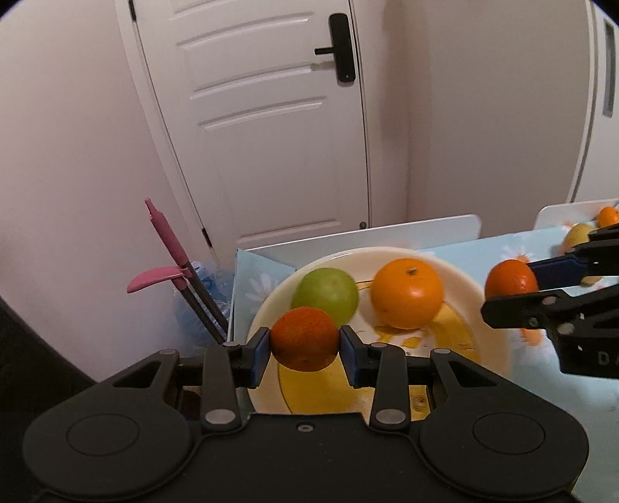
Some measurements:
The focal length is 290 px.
range to the point at column 189, row 79 (inches) ... 33
the point at column 119, row 356 distance from lens (inches) ... 25
estimated depth of the point at column 315, row 293 (inches) ... 9
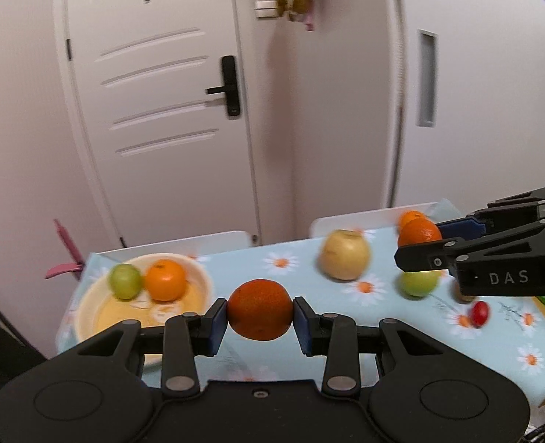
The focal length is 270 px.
range to the point at column 264, row 174 (inches) ... 53
the point at column 234, row 179 distance from lens (inches) ... 52
estimated depth of the point at column 197, row 209 (inches) ... 54
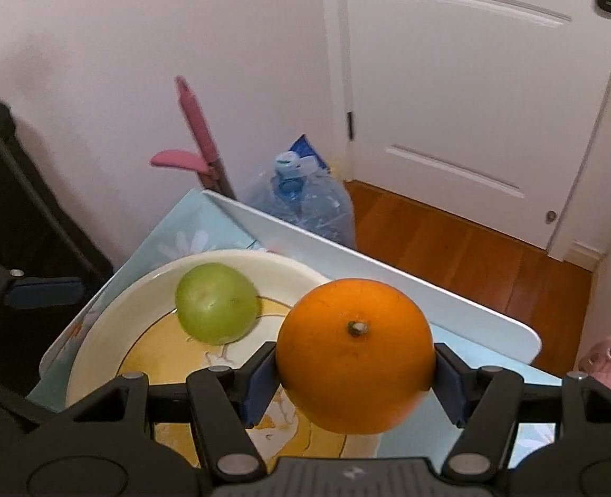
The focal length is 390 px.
range to the point at column 97, row 450 (inches) ... 2
the point at column 477, row 73 distance from lens (inches) ... 36
estimated depth of the point at column 177, row 411 (inches) ... 3
